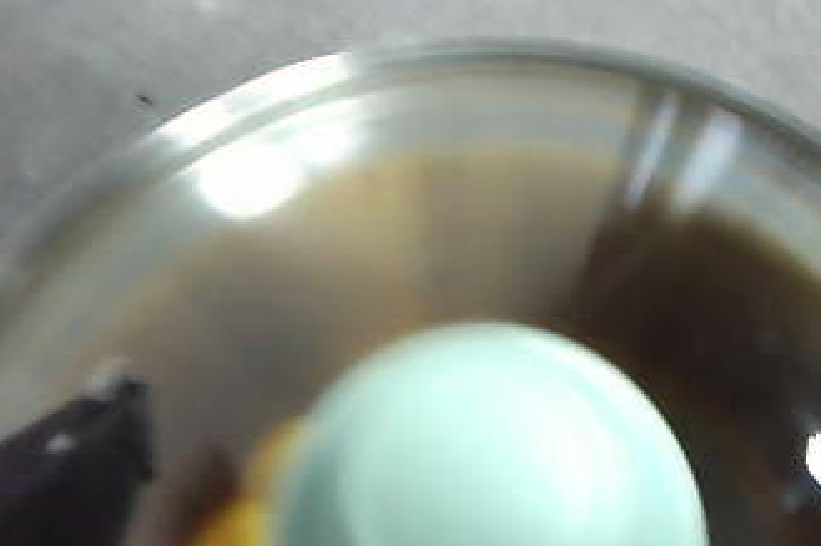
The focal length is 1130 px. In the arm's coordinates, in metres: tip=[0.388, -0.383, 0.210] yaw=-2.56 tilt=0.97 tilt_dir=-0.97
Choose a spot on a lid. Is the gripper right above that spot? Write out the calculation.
Lid: at (752, 287)
Spot straight below the gripper: (579, 408)
Gap right in the picture ≈ 0.025 m
Gap up in the picture ≈ 0.030 m
Picture right, in the arm's axes = (cos(yaw), sin(yaw)) = (cos(-2.56), sin(-2.56)) = (-0.836, -0.549)
Picture up, in the arm's axes = (-sin(yaw), cos(yaw)) = (0.549, -0.836)
Move = gap right · picture right + gap up · picture up = 0.025 · (-0.836, -0.549) + 0.030 · (0.549, -0.836) = (-0.004, -0.039) m
New position = tip + move = (0.388, -0.383) + (-0.004, -0.039) = (0.384, -0.422) m
Distance to move = √((-0.004)² + (-0.039)²) = 0.039 m
Lined up (within 0.02 m)? 0.039 ≥ 0.02, so no
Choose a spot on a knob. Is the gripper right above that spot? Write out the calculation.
Knob: at (495, 537)
Spot straight below the gripper: (579, 408)
Gap right in the picture ≈ -0.007 m
Gap up in the picture ≈ -0.017 m
Picture right, in the arm's axes = (cos(yaw), sin(yaw)) = (cos(-2.56), sin(-2.56)) = (-0.836, -0.549)
Picture up, in the arm's axes = (-sin(yaw), cos(yaw)) = (0.549, -0.836)
Move = gap right · picture right + gap up · picture up = -0.007 · (-0.836, -0.549) + (-0.017) · (0.549, -0.836) = (-0.003, 0.018) m
New position = tip + move = (0.388, -0.383) + (-0.003, 0.018) = (0.385, -0.365) m
Distance to move = √((-0.003)² + 0.018²) = 0.018 m
Lined up (within 0.02 m)? 0.018 < 0.02, so yes
